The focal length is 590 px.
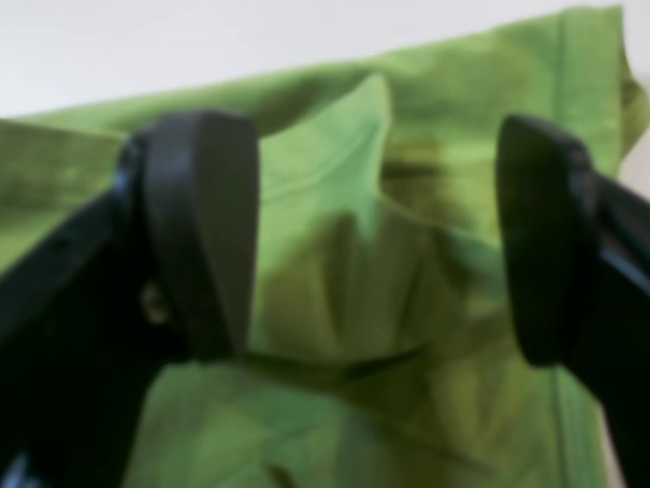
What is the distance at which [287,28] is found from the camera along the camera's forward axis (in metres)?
0.17

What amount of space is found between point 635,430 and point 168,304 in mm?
65

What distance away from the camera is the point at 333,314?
123mm

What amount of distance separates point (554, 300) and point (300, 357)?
5.8cm

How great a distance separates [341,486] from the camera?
134 millimetres

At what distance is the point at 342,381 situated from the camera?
135 mm

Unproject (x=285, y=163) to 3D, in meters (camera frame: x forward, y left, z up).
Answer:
(0.132, 0.009, 0.018)

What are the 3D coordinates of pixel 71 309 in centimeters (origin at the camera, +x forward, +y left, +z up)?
(7.5, 3.0, -0.8)

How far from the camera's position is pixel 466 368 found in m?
0.13

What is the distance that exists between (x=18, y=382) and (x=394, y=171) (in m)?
0.09

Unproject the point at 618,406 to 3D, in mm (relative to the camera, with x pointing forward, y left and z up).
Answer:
(78, -40, -22)

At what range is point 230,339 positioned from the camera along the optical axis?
8.8cm

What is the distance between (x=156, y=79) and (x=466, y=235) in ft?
0.31

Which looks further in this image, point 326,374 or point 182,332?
point 326,374

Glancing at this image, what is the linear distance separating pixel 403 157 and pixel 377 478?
7.2 centimetres

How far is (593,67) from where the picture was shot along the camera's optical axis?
126mm

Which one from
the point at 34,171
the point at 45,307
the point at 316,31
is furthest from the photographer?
the point at 316,31

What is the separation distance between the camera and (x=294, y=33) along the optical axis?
0.541 feet

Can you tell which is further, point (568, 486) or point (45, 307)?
point (568, 486)

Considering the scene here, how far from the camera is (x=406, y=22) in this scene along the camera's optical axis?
0.17 metres

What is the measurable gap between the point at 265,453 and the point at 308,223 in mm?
53

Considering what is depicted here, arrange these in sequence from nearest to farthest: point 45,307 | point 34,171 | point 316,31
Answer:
point 45,307 < point 34,171 < point 316,31

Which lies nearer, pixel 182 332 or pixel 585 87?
pixel 182 332
